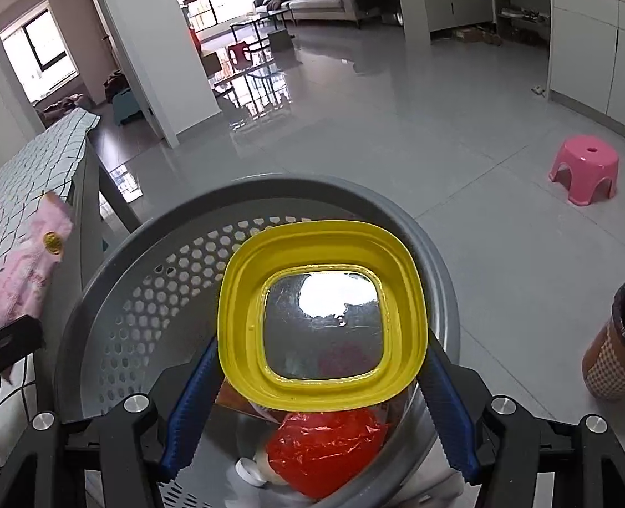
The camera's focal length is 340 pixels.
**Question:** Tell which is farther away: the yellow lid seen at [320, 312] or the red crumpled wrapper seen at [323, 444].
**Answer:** The farther one is the red crumpled wrapper.

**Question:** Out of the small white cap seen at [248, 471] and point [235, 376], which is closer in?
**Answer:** Going with point [235, 376].

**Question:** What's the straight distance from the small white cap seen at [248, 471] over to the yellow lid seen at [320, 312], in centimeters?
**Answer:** That's roughly 31.3 centimeters.

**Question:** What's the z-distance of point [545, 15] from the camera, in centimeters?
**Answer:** Roughly 212.5 centimeters from the viewpoint.

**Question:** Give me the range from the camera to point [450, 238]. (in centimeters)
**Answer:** 111.4 centimeters.

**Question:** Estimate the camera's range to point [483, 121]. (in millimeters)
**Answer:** Approximately 1575 millimeters.

